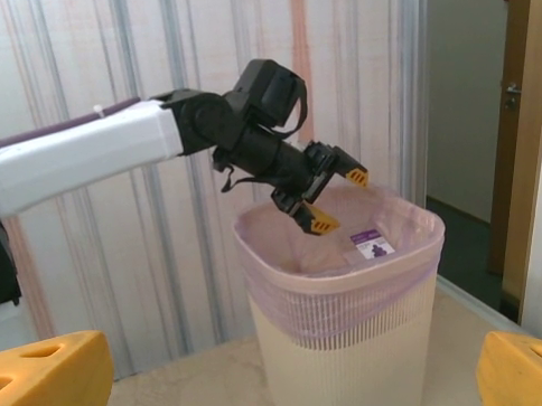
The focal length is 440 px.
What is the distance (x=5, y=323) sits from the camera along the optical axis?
413 mm

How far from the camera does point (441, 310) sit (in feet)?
2.856

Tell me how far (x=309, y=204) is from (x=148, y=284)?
407 mm

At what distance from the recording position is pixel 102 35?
673 mm

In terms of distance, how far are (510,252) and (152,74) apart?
75.1cm

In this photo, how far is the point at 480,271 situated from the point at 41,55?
7.598ft

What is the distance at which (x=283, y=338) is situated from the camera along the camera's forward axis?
54.6cm

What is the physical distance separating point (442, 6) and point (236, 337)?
8.444 feet

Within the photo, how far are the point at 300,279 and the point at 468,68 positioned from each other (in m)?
2.578

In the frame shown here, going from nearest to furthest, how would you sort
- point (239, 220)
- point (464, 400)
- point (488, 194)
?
point (239, 220)
point (464, 400)
point (488, 194)

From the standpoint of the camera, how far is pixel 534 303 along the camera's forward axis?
2.737ft

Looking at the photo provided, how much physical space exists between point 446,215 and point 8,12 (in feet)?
9.573

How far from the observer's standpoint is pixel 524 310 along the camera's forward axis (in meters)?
0.861

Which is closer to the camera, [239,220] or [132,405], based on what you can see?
[239,220]

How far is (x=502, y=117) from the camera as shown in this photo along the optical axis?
2.076 m

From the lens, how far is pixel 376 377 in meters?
0.545

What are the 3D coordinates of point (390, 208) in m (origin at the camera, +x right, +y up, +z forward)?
(0.180, -0.008, 0.658)

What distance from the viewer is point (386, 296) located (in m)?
0.498

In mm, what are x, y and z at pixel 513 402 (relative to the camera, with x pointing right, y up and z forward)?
(45, -37, 80)

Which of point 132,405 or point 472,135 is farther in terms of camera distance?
point 472,135

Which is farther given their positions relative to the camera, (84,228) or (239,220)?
(84,228)

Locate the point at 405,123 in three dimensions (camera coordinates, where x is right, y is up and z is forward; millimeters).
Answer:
(284, 167, 909)

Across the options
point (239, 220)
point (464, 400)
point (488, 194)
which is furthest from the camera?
point (488, 194)
